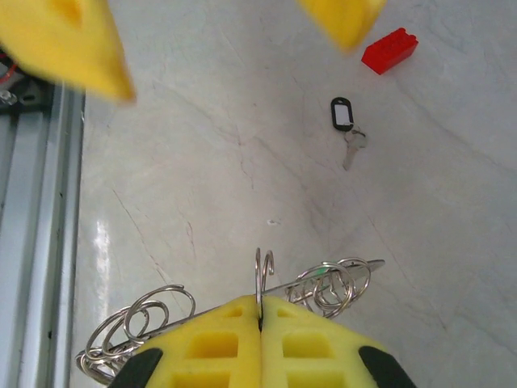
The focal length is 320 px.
[INFO] sensor-to-red block at <389, 50> distance (inches): 14.6
[INFO] direct distance the red block at <389, 50>–the black-headed key at <346, 121> (inches): 4.6
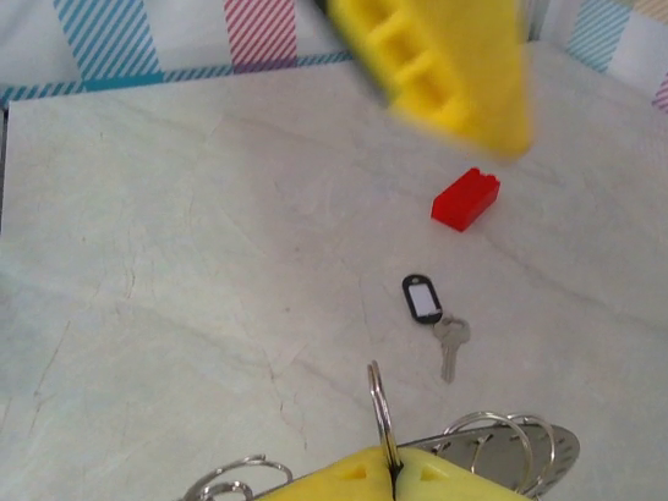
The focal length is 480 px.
[INFO] sensor-to-black-headed key at <430, 312> distance (inches): 13.1
[INFO] direct distance the black-headed key at <430, 312>–the small red block at <465, 201> (inches): 4.6
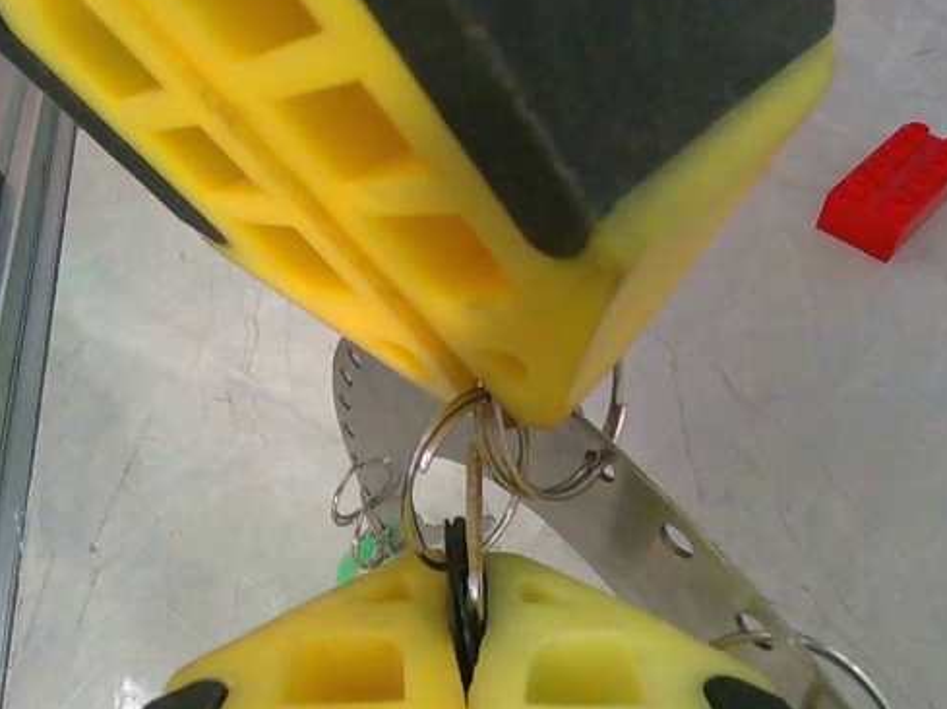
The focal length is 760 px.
[INFO] sensor-to-toy brick at <897, 188> distance (inches): 11.9
